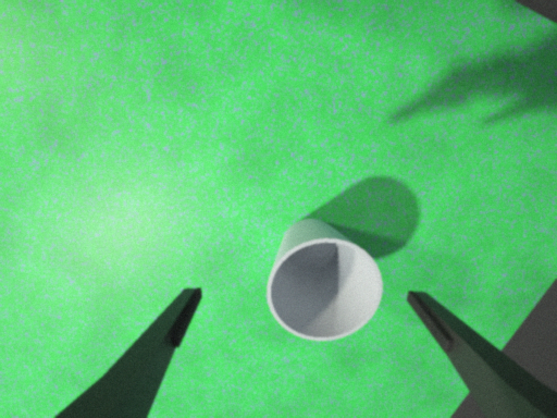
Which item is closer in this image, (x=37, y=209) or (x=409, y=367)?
(x=37, y=209)

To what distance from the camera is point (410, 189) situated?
0.275 meters

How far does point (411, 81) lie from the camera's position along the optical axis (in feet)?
0.812

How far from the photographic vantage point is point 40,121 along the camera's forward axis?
255 millimetres

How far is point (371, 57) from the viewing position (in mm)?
242

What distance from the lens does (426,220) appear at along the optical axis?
11.19 inches

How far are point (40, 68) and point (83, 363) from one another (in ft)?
1.123

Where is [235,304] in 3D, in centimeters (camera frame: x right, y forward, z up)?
(-5.2, 31.0, -11.4)

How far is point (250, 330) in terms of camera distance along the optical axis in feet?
1.050

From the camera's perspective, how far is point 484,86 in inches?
9.82

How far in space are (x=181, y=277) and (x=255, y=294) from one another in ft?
0.291

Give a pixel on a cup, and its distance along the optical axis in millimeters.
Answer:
[322, 283], 271 millimeters

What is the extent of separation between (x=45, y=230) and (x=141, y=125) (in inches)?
6.43

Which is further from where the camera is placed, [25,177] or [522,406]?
[25,177]

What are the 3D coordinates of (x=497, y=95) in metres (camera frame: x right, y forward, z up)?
(0.214, 0.251, 0.111)

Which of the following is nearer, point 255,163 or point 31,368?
point 255,163

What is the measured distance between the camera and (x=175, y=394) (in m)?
0.346

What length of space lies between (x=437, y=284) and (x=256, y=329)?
22.4 centimetres
